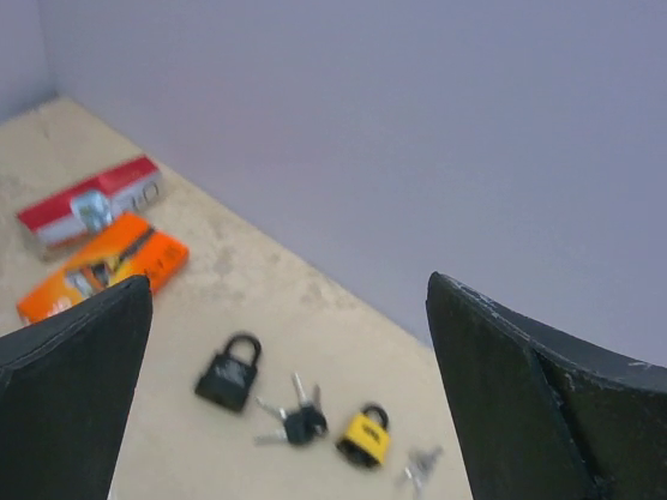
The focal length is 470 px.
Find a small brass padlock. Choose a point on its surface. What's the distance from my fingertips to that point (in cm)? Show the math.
Where the fingertips would meet: at (288, 284), depth ≈ 14.9 cm
Small brass padlock: at (364, 443), depth ≈ 48.1 cm
Forward = object depth - fingertip depth = 48.1 - 14.9 = 33.2 cm
Right of the fingertips ≈ 7.5 cm
Down from the fingertips ≈ 20.3 cm
Total distance = √(forward² + right² + down²) = √(33.2² + 7.5² + 20.3²) = 39.6 cm
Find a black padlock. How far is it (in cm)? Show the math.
Location: (226, 383)
Edges: (214, 360), (255, 379)
Size in the image = √((255 - 214)² + (379 - 360)²) = 45 px
Real size ≈ 4.9 cm
Distance = focal length · real size / size in the image = 470 · 4.9 / 45 = 51.2 cm
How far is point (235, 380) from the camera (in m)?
0.49
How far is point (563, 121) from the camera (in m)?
0.38
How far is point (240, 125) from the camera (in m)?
0.58
